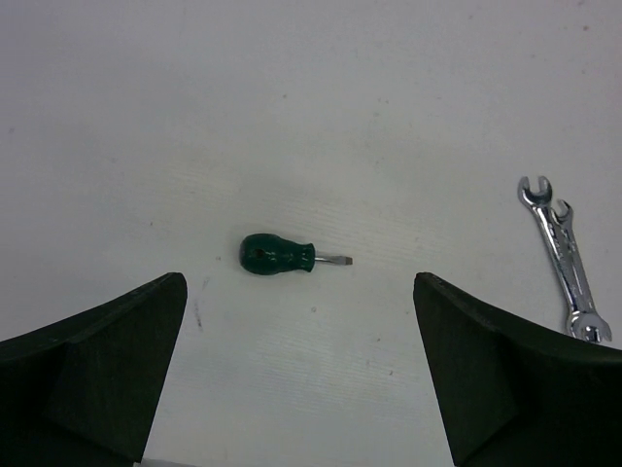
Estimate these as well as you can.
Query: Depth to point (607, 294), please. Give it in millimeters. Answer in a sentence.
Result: I'd estimate 375 millimetres.
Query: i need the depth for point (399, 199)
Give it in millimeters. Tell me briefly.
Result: Estimated at 344 millimetres.
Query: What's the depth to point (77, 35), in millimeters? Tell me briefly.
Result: Roughly 306 millimetres from the viewpoint.
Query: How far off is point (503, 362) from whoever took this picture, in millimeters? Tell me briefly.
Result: Somewhere near 80 millimetres.
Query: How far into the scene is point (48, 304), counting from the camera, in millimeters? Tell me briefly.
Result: Maybe 293 millimetres.
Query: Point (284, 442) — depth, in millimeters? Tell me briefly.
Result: About 317 millimetres.
